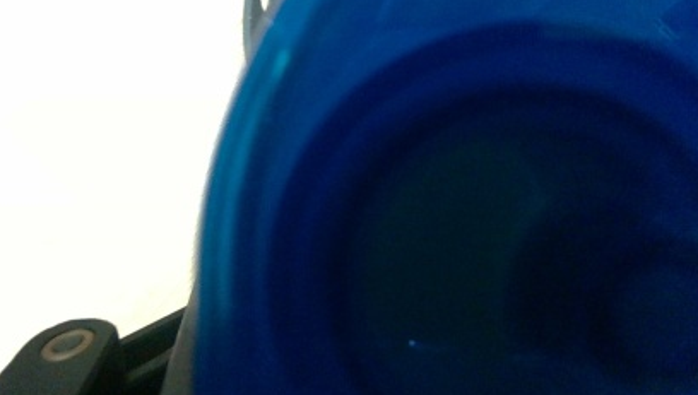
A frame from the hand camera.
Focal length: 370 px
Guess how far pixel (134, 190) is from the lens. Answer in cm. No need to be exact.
19
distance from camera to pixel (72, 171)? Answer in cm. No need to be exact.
19
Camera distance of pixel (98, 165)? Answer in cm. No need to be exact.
19
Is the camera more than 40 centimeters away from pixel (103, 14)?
no
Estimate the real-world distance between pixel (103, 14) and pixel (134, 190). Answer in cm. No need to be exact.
9
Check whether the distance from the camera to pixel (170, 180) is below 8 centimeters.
no
